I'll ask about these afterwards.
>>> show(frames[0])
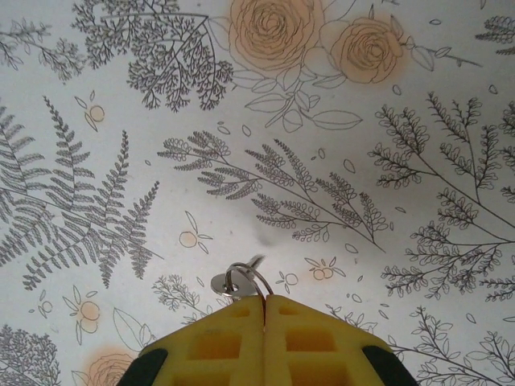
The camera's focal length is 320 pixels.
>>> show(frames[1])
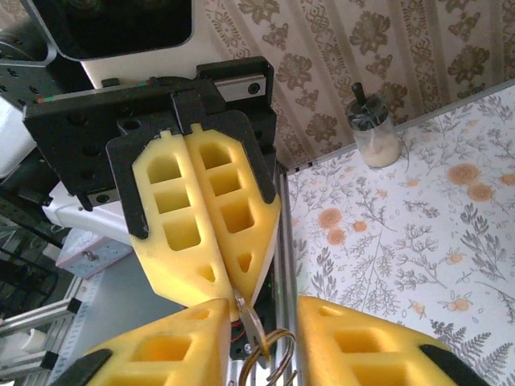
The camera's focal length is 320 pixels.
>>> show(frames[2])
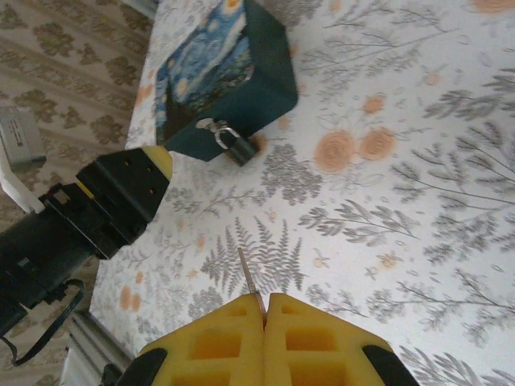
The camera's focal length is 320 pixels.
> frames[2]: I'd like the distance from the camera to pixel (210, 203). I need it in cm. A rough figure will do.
42
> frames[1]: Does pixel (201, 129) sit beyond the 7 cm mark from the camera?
Yes
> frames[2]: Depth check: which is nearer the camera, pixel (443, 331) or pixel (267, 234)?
pixel (443, 331)
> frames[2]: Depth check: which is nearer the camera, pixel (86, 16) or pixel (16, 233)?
pixel (16, 233)
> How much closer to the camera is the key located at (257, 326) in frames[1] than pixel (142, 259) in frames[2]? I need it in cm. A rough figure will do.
43
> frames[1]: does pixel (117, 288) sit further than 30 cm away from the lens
Yes
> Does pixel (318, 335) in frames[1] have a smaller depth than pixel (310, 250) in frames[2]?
Yes
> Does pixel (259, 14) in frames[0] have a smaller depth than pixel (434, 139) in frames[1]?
Yes
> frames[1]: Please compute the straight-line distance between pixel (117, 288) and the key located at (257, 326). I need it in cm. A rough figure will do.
70
